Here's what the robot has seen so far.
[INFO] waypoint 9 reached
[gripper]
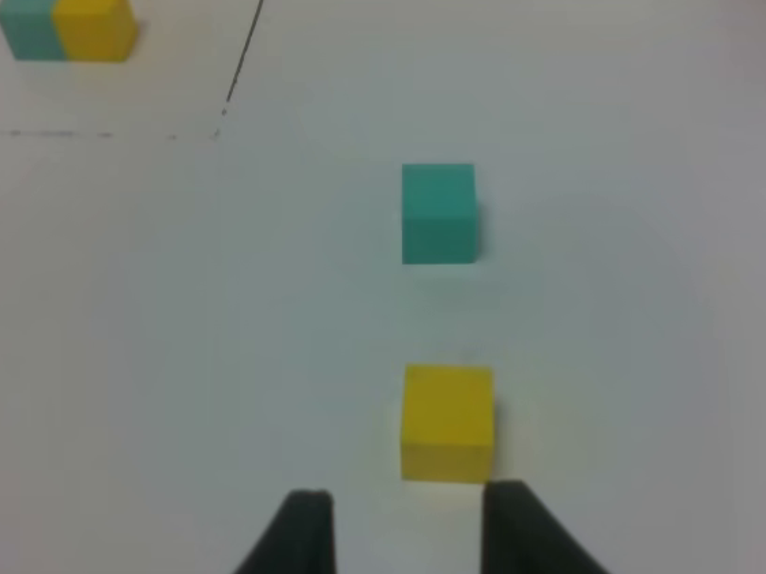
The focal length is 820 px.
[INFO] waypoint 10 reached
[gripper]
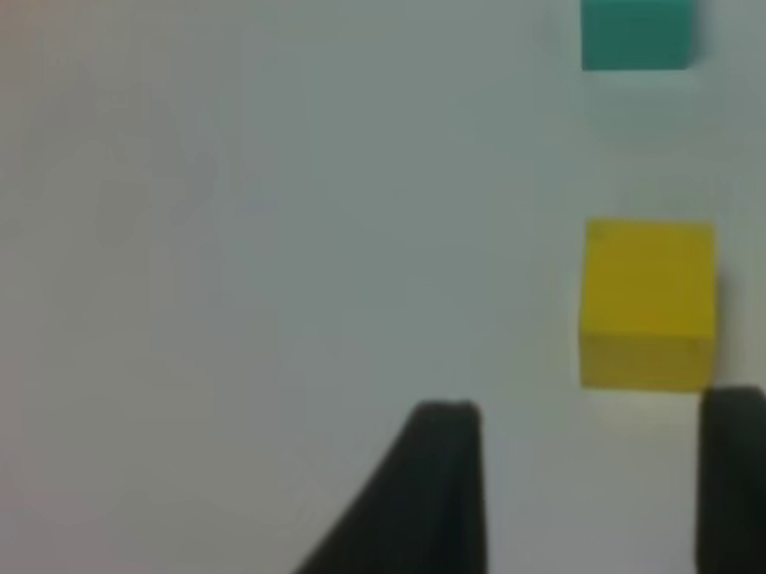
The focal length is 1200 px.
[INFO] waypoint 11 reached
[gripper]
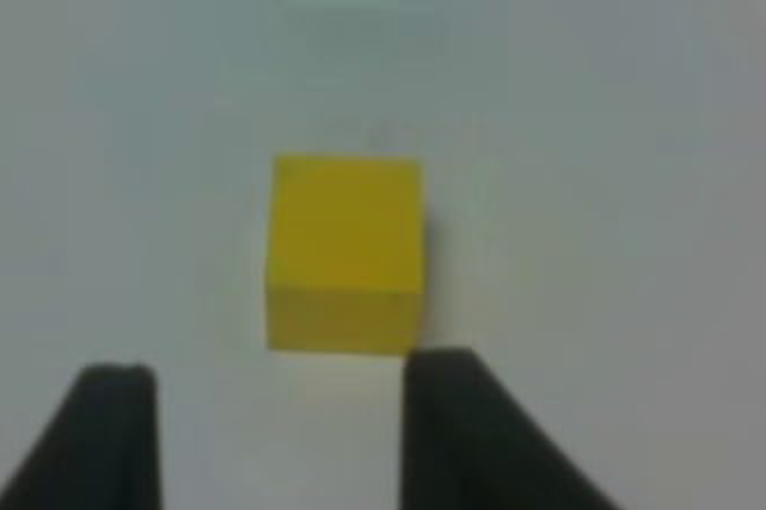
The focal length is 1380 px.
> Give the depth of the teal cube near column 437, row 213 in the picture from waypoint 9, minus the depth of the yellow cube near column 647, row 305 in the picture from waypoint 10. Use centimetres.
7.0
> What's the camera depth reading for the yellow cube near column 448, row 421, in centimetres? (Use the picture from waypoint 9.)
34.2
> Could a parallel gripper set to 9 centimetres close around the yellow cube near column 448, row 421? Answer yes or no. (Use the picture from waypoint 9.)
Yes
